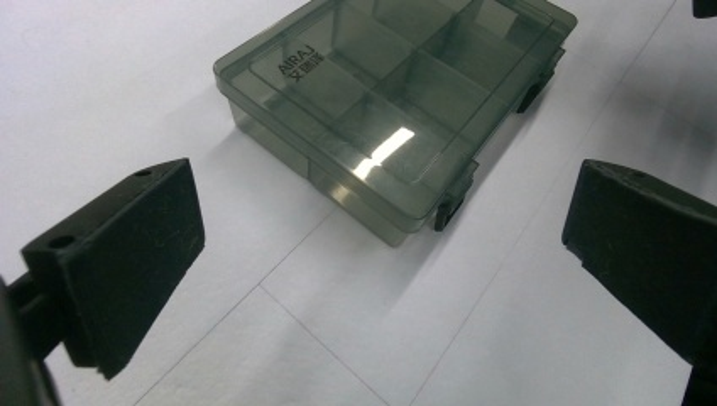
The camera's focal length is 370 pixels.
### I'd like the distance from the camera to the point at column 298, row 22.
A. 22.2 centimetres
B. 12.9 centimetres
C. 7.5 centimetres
A

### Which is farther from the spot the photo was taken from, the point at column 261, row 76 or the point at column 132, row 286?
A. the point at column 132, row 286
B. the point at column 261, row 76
B

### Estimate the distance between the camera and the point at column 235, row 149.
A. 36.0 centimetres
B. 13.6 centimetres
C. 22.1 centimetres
C

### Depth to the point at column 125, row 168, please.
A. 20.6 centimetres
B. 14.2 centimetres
A

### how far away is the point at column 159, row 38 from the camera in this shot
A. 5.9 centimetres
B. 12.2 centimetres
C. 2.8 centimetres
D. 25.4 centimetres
D

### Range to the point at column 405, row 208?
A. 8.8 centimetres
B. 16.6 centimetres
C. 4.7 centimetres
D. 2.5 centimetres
B

